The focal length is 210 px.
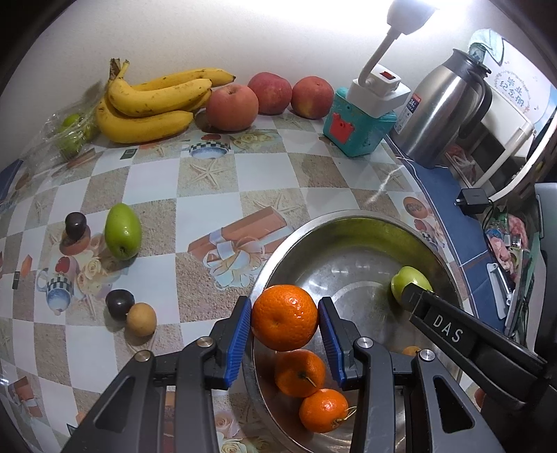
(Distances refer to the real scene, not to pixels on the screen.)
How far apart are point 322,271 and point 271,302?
0.306 feet

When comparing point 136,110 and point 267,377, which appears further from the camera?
point 136,110

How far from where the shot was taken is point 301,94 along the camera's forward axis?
28.3cm

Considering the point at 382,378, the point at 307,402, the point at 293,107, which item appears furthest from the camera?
the point at 293,107

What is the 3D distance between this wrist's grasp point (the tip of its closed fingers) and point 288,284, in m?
0.04

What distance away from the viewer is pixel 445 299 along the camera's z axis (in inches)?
7.29

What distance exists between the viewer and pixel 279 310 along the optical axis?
107mm

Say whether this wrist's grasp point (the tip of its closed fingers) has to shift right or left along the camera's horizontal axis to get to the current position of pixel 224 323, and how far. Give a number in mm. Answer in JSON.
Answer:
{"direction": "left", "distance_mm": 26}

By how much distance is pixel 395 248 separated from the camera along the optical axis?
20.9 centimetres

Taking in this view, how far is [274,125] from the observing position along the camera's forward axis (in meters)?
0.29

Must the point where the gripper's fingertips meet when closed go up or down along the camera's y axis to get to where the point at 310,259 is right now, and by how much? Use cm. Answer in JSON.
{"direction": "up", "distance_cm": 2.3}

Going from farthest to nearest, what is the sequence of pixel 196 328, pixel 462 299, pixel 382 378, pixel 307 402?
pixel 462 299 → pixel 196 328 → pixel 307 402 → pixel 382 378

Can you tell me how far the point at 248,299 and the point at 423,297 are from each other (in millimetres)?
96

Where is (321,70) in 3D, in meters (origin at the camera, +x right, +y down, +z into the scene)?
(0.076, -0.337, 0.307)

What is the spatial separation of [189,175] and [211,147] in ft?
0.17

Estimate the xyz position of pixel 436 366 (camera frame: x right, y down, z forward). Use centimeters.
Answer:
(5.8, 4.5, 5.5)

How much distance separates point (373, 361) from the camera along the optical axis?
0.06m

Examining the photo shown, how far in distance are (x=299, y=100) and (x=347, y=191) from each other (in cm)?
18.3

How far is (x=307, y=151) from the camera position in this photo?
27.0cm

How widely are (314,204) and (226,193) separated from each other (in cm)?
9.4

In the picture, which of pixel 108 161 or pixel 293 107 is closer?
pixel 108 161

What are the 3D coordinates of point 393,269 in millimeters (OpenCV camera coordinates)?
(122, 27, 209)

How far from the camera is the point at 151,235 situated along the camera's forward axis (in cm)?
17.5

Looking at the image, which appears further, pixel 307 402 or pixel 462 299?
pixel 462 299

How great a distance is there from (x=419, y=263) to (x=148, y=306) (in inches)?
10.44

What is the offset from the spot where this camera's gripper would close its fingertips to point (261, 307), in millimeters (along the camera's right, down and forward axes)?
(-11, -1, -19)

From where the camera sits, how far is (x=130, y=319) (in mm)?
120
